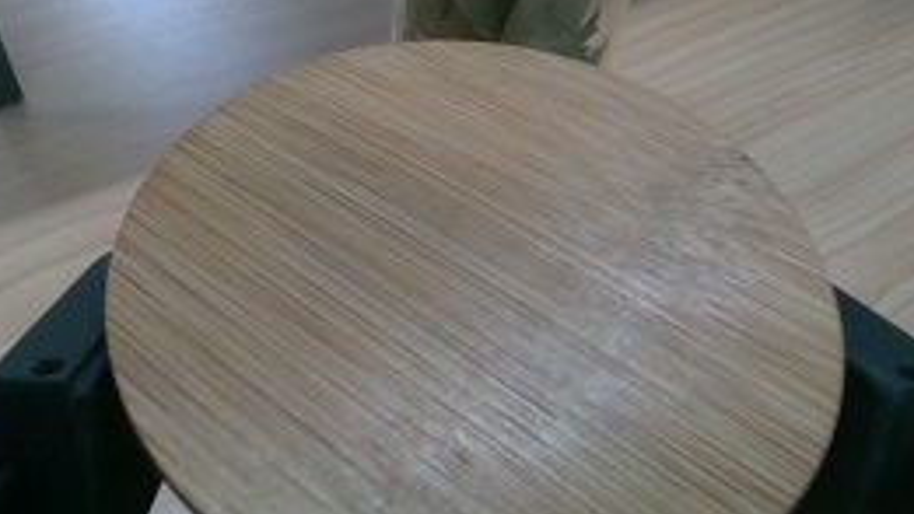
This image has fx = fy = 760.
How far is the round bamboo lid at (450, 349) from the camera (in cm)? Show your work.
Actual size ≈ 5.8 cm
Edges: (110, 349), (842, 349)
Size in the image = 842 − 110 = 732 px
Depth = focal length × actual size ÷ size in the image = 760 × 5.8 ÷ 732 = 6.0 cm
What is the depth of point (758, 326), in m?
0.062
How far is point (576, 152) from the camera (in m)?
0.074
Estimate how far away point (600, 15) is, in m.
0.204
